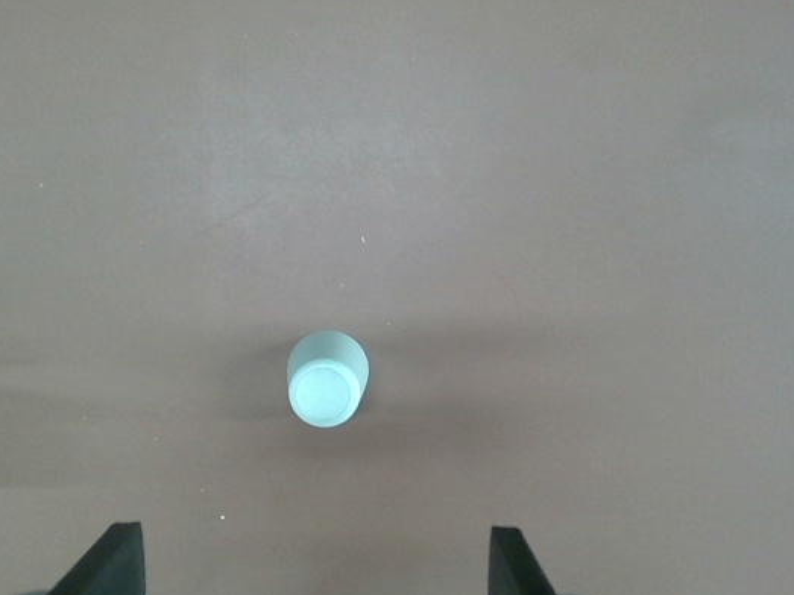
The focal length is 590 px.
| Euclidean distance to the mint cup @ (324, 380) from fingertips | 0.298 m |
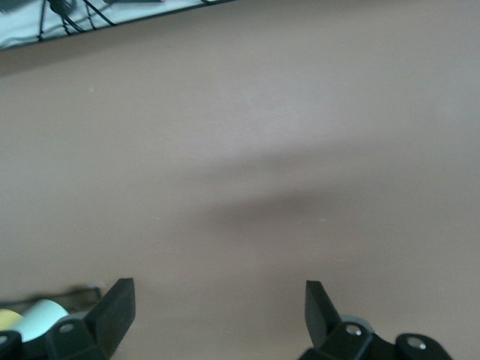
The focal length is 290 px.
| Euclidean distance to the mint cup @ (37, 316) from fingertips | 0.429 m |
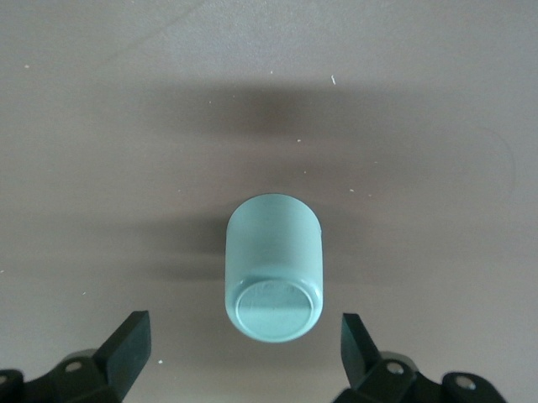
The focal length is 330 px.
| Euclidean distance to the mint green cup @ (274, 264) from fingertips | 0.032 m |
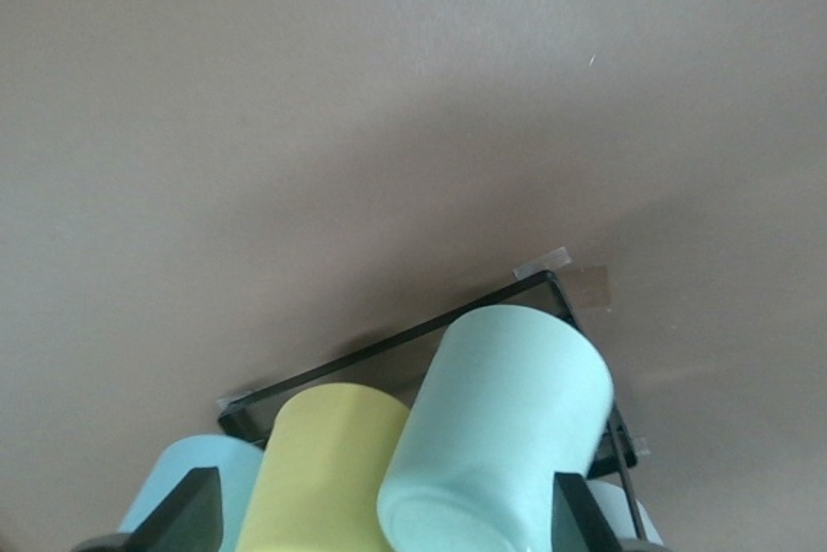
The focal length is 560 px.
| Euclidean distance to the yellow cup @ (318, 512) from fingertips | 0.042 m |
